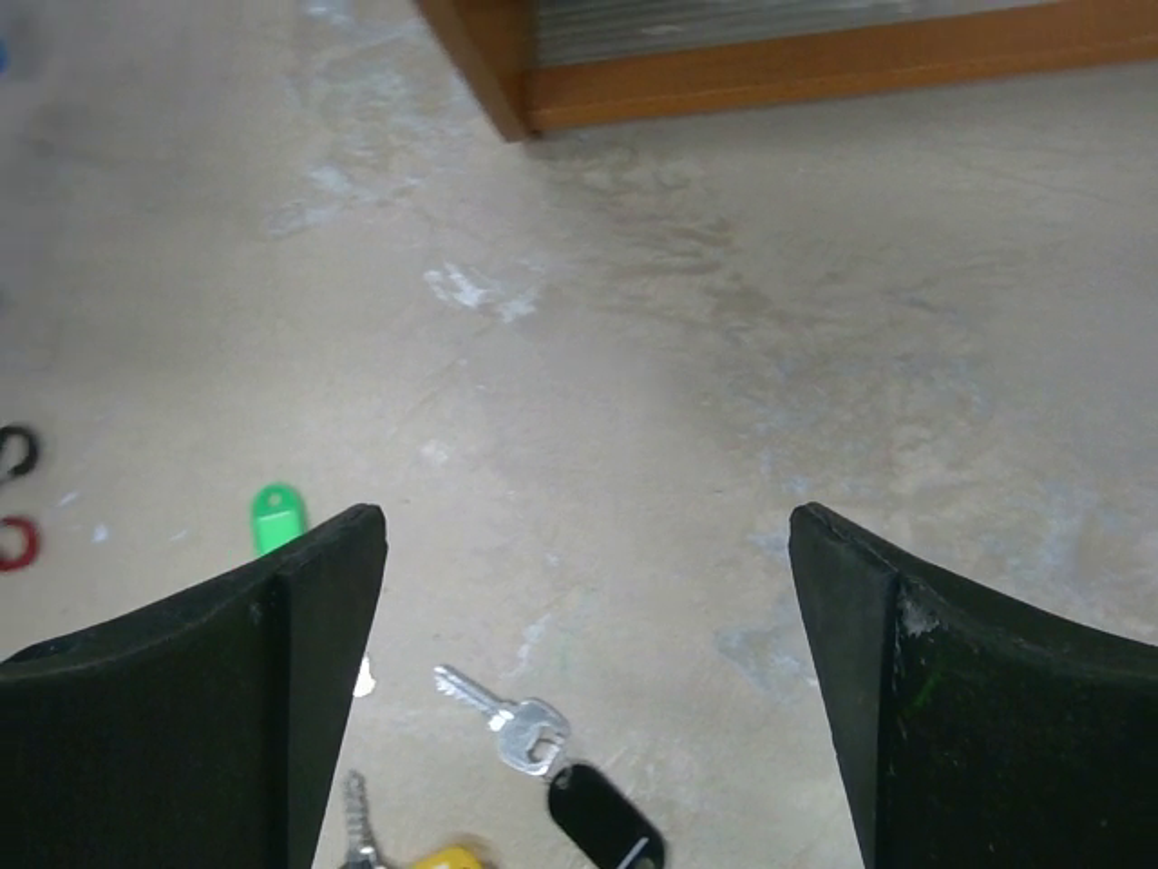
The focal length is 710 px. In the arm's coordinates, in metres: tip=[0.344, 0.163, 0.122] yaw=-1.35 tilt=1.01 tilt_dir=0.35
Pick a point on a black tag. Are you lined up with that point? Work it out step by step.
Black tag: pixel (588, 806)
Where the gripper would land, going straight down: (649, 519)
Error right in the picture ≈ -0.023 m
Error up in the picture ≈ -0.100 m
Picture right, in the arm's axes = (cos(yaw), sin(yaw)) = (cos(-1.35), sin(-1.35)) = (0.219, -0.976)
Picture up, in the arm's axes = (-sin(yaw), cos(yaw)) = (0.976, 0.219)
Move = error right · picture right + error up · picture up = -0.023 · (0.219, -0.976) + (-0.100) · (0.976, 0.219) = (-0.103, 0.001) m
New position = tip + move = (0.344, 0.163) + (-0.103, 0.001) = (0.241, 0.164) m
Length of the move = √((-0.103)² + 0.001²) = 0.103 m
Lined up (within 0.02 m)? 0.103 ≥ 0.02, so no
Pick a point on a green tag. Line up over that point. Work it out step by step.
Green tag: pixel (279, 507)
Where the gripper would land, going straight down: (649, 519)
Error right in the picture ≈ -0.144 m
Error up in the picture ≈ 0.005 m
Picture right, in the arm's axes = (cos(yaw), sin(yaw)) = (cos(-1.35), sin(-1.35)) = (0.219, -0.976)
Picture up, in the arm's axes = (-sin(yaw), cos(yaw)) = (0.976, 0.219)
Move = error right · picture right + error up · picture up = -0.144 · (0.219, -0.976) + 0.005 · (0.976, 0.219) = (-0.027, 0.142) m
New position = tip + move = (0.344, 0.163) + (-0.027, 0.142) = (0.317, 0.305) m
Length of the move = √((-0.027)² + 0.142²) = 0.145 m
Lined up already (within 0.02 m)? 0.145 ≥ 0.02, so no
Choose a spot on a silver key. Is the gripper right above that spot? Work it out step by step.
Silver key: pixel (532, 732)
Where the gripper would land, going straight down: (649, 519)
Error right in the picture ≈ -0.043 m
Error up in the picture ≈ -0.077 m
Picture right, in the arm's axes = (cos(yaw), sin(yaw)) = (cos(-1.35), sin(-1.35)) = (0.219, -0.976)
Picture up, in the arm's axes = (-sin(yaw), cos(yaw)) = (0.976, 0.219)
Move = error right · picture right + error up · picture up = -0.043 · (0.219, -0.976) + (-0.077) · (0.976, 0.219) = (-0.085, 0.025) m
New position = tip + move = (0.344, 0.163) + (-0.085, 0.025) = (0.259, 0.188) m
Length of the move = √((-0.085)² + 0.025²) = 0.089 m
Lined up (within 0.02 m)? 0.089 ≥ 0.02, so no
